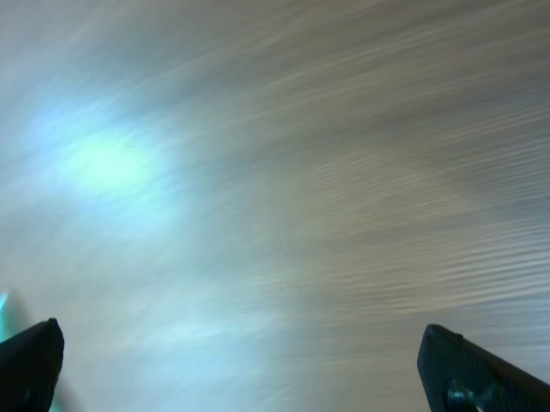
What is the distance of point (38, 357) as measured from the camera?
7.9 cm

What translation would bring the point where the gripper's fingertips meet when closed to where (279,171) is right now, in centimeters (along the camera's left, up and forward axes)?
(-1.1, 5.4, 11.5)

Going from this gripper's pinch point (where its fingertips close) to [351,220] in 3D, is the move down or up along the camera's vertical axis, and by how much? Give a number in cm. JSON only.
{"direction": "up", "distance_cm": 2.7}

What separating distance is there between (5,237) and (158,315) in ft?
0.447

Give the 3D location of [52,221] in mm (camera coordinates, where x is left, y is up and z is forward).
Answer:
(160, -11, 252)

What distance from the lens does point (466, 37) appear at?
0.576ft

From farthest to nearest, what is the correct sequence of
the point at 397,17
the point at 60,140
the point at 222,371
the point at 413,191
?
the point at 222,371 → the point at 60,140 → the point at 413,191 → the point at 397,17

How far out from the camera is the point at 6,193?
25.4 cm

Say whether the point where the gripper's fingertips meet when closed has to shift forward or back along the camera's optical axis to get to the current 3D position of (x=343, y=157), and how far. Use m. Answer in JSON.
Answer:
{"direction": "forward", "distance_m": 0.106}

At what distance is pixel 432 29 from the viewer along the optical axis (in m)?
0.177

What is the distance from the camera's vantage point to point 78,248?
25.4 centimetres

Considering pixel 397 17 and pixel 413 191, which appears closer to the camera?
pixel 397 17

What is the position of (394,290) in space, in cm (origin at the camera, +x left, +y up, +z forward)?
(-6.7, -4.7, 21.5)

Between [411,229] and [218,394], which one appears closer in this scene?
[411,229]

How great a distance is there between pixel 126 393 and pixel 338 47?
28.8cm

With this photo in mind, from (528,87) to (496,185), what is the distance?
4.6 centimetres

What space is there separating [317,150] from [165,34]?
0.347 ft

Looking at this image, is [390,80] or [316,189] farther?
[316,189]

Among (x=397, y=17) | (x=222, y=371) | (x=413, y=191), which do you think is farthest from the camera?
(x=222, y=371)

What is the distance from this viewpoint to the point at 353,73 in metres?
0.188

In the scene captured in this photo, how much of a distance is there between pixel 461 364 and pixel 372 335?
153mm

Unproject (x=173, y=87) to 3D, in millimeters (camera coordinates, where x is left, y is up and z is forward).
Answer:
(58, 68, 208)

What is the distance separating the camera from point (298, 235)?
21.7 cm

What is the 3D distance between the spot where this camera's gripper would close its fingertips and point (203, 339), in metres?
0.173

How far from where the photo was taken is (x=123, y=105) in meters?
0.216

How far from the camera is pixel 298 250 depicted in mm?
220
